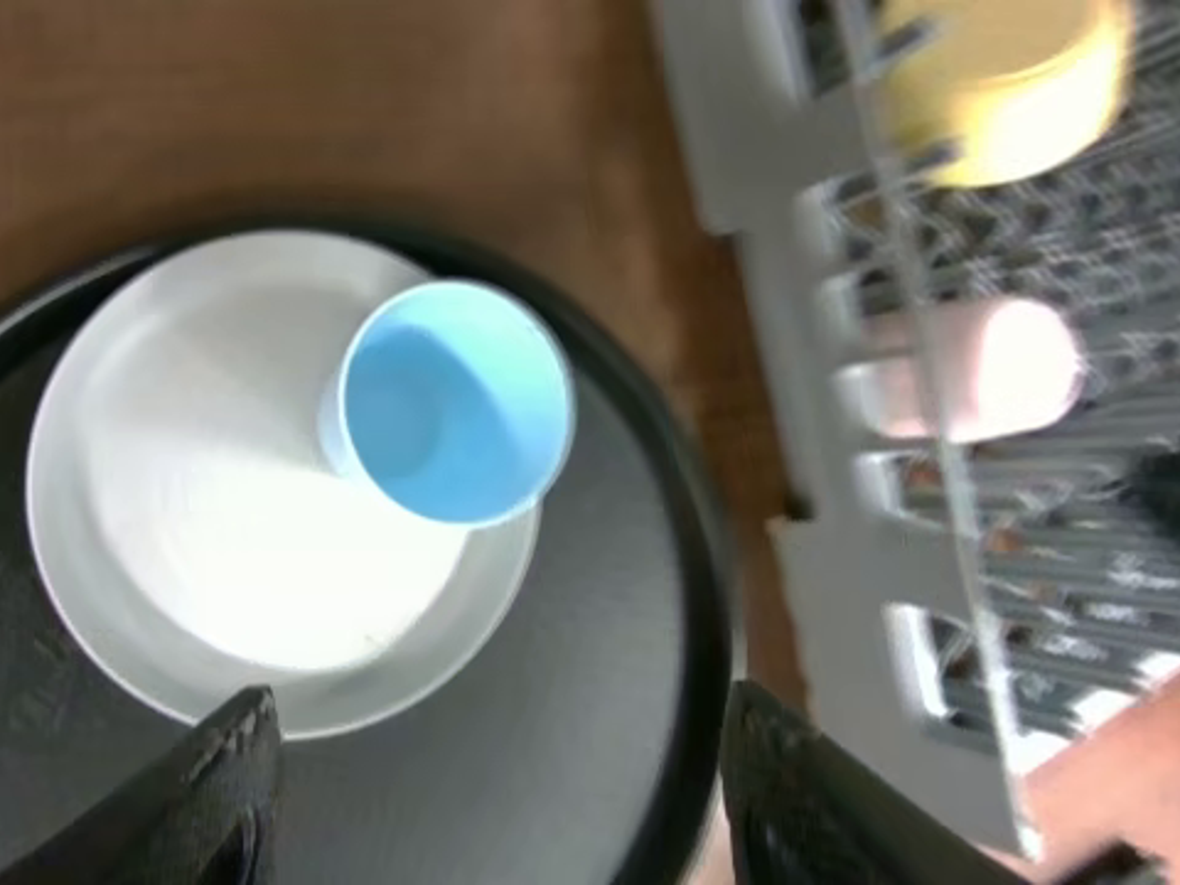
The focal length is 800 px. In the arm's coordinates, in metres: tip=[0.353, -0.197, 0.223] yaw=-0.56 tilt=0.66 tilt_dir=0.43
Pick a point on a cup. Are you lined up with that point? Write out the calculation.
Cup: pixel (448, 406)
Spot straight below the gripper: (270, 573)
Offset right in the picture ≈ 0.067 m
Offset up in the picture ≈ 0.067 m
Picture right, in the arm's axes = (cos(yaw), sin(yaw)) = (cos(-0.56), sin(-0.56)) = (0.847, -0.531)
Picture up, in the arm's axes = (-sin(yaw), cos(yaw)) = (0.531, 0.847)
Move = offset right · picture right + offset up · picture up = 0.067 · (0.847, -0.531) + 0.067 · (0.531, 0.847) = (0.092, 0.021) m
Goal = tip + move = (0.353, -0.197) + (0.092, 0.021) = (0.445, -0.176) m
Length of the move = √(0.092² + 0.021²) = 0.094 m
Lined up (within 0.02 m)? 0.094 ≥ 0.02, so no
